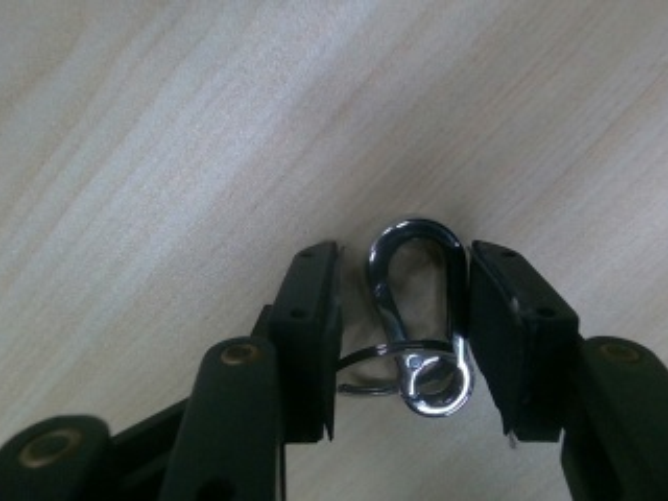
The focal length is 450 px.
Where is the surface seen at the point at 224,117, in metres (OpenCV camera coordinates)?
(-0.024, -0.029, 0.100)

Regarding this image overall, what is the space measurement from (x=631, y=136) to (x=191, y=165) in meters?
0.100

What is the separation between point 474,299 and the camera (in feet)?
0.286

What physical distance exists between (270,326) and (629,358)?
0.053 meters

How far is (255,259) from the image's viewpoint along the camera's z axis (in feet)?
0.351

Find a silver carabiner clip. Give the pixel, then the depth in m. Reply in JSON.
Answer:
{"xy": [416, 226], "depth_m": 0.100}

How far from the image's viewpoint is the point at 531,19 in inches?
3.71

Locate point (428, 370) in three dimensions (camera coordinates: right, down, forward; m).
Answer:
(0.020, 0.026, 0.095)

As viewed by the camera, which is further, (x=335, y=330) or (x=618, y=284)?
(x=618, y=284)

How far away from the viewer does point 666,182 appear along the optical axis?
10.2 cm

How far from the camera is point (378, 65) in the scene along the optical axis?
0.097 metres

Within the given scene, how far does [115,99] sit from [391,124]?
0.194ft

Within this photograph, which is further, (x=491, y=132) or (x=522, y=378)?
(x=491, y=132)

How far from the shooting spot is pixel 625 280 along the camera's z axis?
4.25 inches

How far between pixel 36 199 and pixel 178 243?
3.2cm

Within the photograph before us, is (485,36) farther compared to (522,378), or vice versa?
(485,36)

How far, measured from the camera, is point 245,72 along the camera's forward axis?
97mm

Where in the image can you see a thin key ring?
(366, 358)

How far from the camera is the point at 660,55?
96 millimetres
